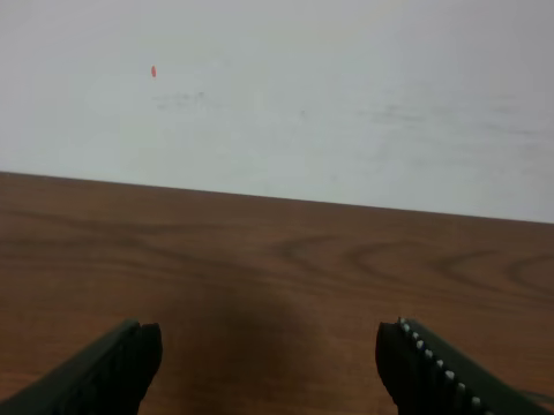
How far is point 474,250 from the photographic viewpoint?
509 mm

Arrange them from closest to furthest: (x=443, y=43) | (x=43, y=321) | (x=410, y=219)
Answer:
(x=43, y=321), (x=443, y=43), (x=410, y=219)

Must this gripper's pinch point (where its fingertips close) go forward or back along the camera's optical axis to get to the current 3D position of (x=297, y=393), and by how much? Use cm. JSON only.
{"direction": "forward", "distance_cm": 24.8}

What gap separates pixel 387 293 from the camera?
17.36 inches

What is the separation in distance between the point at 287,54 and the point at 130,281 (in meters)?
0.31

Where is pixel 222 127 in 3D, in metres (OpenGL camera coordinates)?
(-0.071, 0.103, -0.484)

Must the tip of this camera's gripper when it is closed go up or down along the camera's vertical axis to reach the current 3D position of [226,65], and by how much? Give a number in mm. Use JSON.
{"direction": "up", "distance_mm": 198}

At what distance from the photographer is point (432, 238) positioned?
51.9 centimetres

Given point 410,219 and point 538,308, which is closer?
point 538,308

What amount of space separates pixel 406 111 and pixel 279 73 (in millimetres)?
161

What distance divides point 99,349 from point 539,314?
509 millimetres

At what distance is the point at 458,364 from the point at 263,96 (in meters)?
0.42

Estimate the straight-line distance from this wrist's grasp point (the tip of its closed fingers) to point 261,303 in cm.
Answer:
32.7

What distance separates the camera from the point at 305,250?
48.1 cm

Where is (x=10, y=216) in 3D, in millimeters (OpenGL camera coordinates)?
(-347, -11, -479)

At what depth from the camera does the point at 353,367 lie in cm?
36.8

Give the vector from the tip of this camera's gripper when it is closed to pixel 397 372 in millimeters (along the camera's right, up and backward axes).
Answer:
(32, -6, 5)

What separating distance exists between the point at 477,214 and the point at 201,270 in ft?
1.35

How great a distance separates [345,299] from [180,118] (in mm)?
302

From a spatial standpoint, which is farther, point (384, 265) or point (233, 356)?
point (384, 265)

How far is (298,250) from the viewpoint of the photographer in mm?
480

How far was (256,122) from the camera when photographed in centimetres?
47.8

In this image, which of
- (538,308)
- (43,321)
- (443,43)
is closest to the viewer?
(43,321)

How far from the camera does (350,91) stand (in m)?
0.44

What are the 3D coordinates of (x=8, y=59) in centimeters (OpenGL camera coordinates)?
(-32.0, 17.7, -43.7)

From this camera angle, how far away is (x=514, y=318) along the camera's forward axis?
1.408 feet
